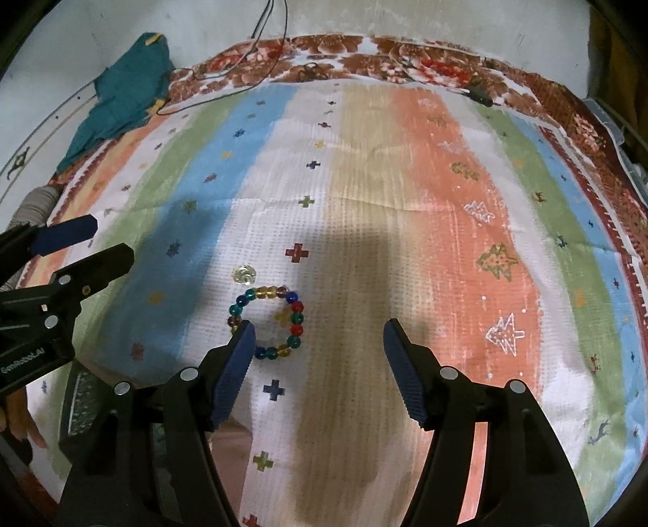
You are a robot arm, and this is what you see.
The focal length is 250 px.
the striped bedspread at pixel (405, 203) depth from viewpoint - 238 millimeters
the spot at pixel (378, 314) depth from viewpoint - 184 millimeters
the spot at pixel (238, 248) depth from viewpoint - 226 millimeters
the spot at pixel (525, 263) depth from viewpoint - 196 millimeters
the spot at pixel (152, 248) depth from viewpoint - 241 millimeters
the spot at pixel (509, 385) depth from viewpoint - 59 millimeters
